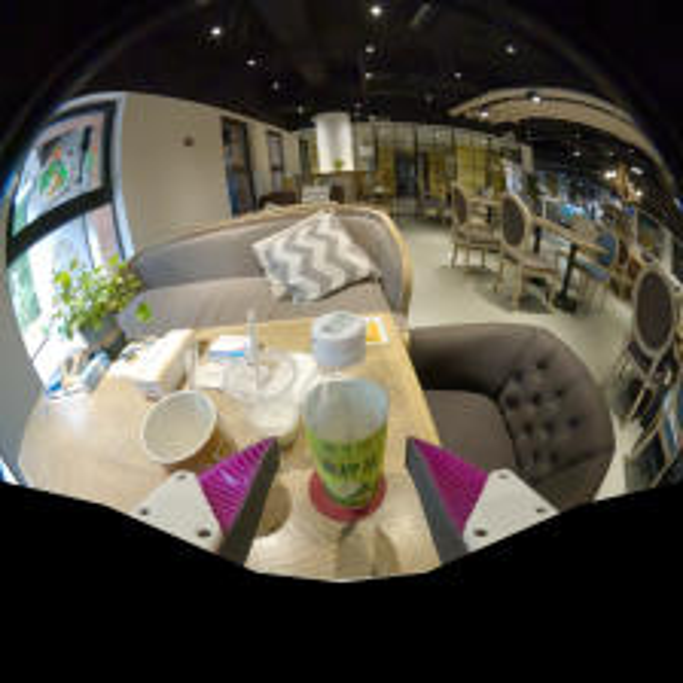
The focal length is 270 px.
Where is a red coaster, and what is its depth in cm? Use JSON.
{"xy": [321, 501], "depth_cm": 25.8}
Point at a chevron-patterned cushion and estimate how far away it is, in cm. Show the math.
Position in the image: (315, 260)
Opposite edges: (286, 282), (352, 244)
Size in pixels = √((352 - 286)² + (282 - 244)²) = 76 px
Real size ≈ 34.4 cm
Depth = focal length × real size / size in pixels = 270 × 34.4 / 76 = 122.2 cm
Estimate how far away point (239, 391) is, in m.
0.259
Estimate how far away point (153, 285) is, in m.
1.424
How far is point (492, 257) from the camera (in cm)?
314.3
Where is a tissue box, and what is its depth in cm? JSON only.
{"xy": [160, 370], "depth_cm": 38.4}
